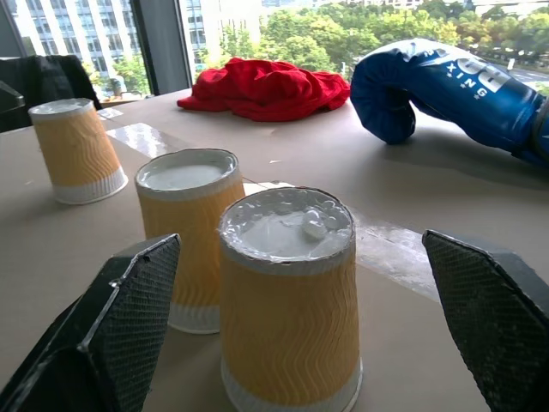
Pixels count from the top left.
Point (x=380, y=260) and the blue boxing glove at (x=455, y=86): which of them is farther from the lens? the blue boxing glove at (x=455, y=86)
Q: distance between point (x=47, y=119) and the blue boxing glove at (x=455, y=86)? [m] 0.353 metres
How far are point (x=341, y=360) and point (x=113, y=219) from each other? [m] 0.241 metres
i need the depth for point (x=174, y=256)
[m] 0.101 metres
